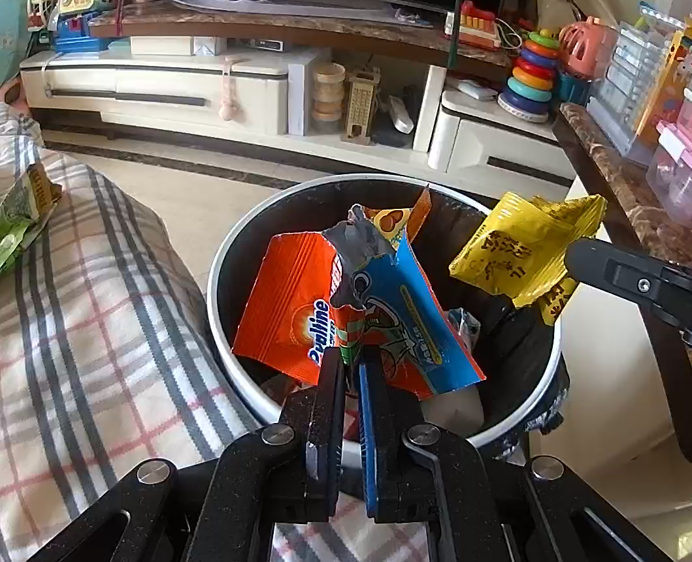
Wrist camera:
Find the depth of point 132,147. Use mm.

It's 1179 mm away.

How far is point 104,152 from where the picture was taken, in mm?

Point 104,152 sits about 1155 mm away.

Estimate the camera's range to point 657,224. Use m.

Looks like 0.404 m.

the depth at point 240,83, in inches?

The depth is 38.3 in.

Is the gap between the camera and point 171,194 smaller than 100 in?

yep

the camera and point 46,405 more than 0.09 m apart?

yep

